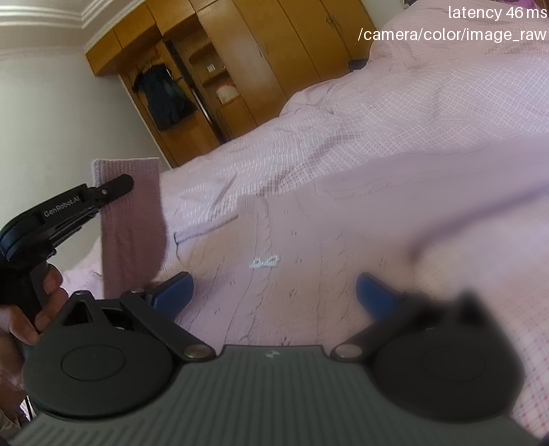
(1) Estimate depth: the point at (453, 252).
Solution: 0.15 meters.
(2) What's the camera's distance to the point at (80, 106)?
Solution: 2.35 meters.
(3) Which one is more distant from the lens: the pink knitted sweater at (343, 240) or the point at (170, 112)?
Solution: The point at (170, 112).
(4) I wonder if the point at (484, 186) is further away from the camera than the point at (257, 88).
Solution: No.
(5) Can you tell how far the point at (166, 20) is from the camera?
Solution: 2.39 meters.
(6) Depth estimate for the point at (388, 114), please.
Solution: 0.51 meters.
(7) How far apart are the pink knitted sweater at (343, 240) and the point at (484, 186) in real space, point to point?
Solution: 0.16 meters.
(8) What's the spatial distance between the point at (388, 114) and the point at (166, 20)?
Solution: 3.43 meters.
